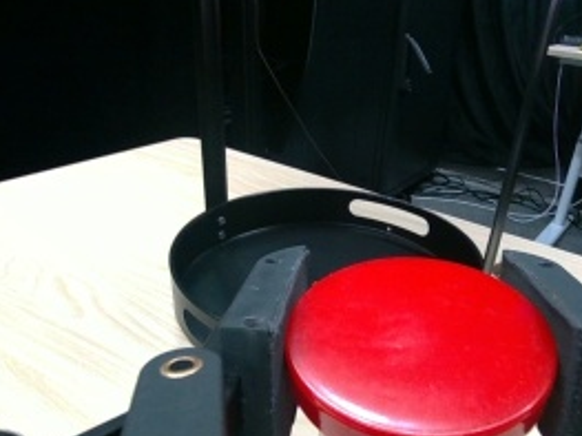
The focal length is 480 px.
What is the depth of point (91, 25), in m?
1.284
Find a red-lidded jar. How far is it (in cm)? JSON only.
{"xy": [421, 348], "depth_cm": 7.5}
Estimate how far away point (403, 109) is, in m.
1.807
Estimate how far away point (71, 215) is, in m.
0.489
